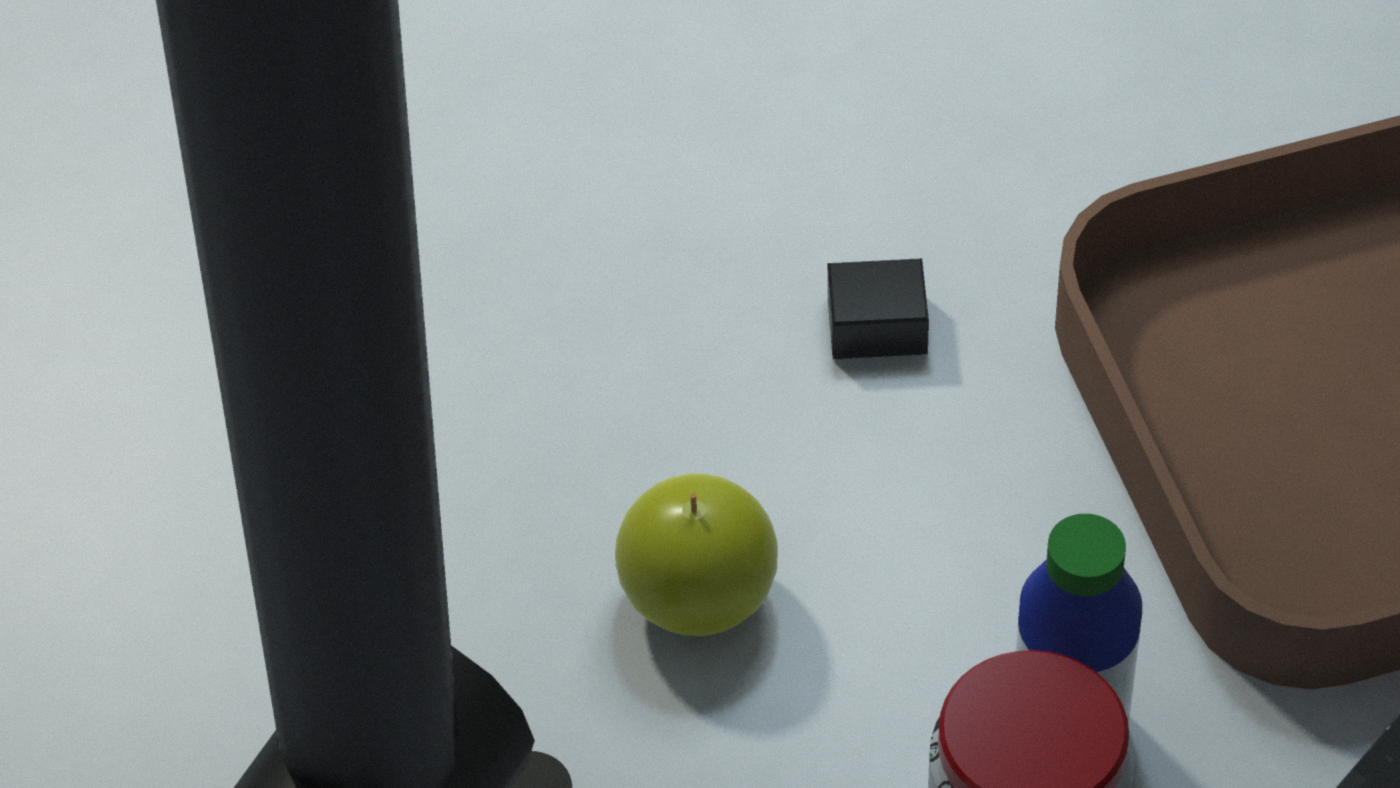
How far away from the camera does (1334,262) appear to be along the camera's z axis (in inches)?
61.09

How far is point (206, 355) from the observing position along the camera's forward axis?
1.543m

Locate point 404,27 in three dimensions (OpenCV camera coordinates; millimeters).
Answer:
(-145, -180, 1668)

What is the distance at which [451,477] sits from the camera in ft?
4.907

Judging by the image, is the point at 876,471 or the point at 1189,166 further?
the point at 1189,166

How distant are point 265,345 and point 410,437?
0.240 ft

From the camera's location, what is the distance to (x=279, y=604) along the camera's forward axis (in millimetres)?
1078

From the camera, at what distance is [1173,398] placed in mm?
1506

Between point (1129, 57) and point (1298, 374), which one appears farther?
point (1129, 57)

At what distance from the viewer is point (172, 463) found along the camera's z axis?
1.505m

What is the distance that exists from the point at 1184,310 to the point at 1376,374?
0.091 m

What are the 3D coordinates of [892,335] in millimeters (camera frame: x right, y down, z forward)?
(86, -26, 1516)

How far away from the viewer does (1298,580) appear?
144.3cm

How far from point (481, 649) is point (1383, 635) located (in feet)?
1.235

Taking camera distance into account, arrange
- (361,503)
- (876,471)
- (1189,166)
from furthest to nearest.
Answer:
(1189,166), (876,471), (361,503)

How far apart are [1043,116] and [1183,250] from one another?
0.106m

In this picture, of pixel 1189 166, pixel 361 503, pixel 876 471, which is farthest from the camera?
pixel 1189 166

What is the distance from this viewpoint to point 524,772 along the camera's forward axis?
1371 mm

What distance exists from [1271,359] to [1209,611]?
15.7cm

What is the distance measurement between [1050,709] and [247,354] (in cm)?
43.0

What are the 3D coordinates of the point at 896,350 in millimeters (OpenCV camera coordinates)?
(88, -20, 1525)

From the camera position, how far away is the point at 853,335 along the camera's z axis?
151.5 cm
